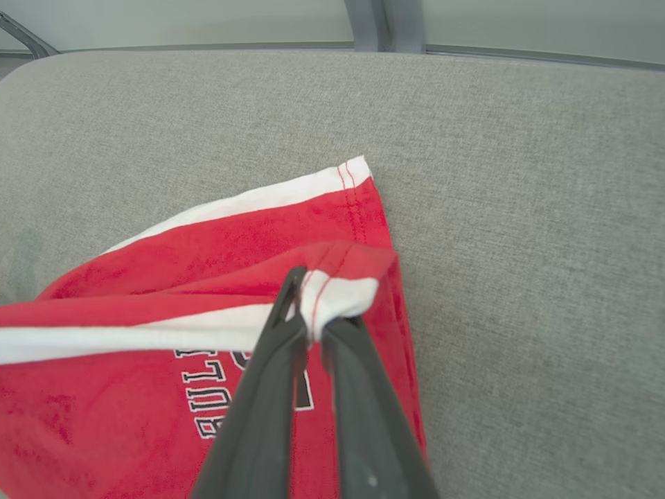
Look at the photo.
> From this vantage point, how far off is the point at 47,441? Answer in a sentence.
From the viewpoint of this photo, the point at 47,441 is 165 millimetres away.
> From this vantage point, how far off is the point at 269,62? Answer in a sentence.
From the viewpoint of this photo, the point at 269,62 is 253 millimetres away.
> From this vantage point, how far off is the point at 330,223? Answer in a sentence.
From the viewpoint of this photo, the point at 330,223 is 184 millimetres away.
> From this vantage point, how far off is the point at 297,289? Answer in a sentence.
From the viewpoint of this photo, the point at 297,289 is 93 millimetres away.
> From this vantage point, how far off is the point at 478,312? Answer in a sentence.
From the viewpoint of this photo, the point at 478,312 is 162 millimetres away.
> From this vantage point, how far off is the point at 192,461? Answer in a sentence.
From the viewpoint of this photo, the point at 192,461 is 153 millimetres away.
> Work out how far the point at 618,244 is from the camera's viewpoint. Answer in a sentence.
Along the camera's viewing axis, the point at 618,244 is 155 millimetres out.
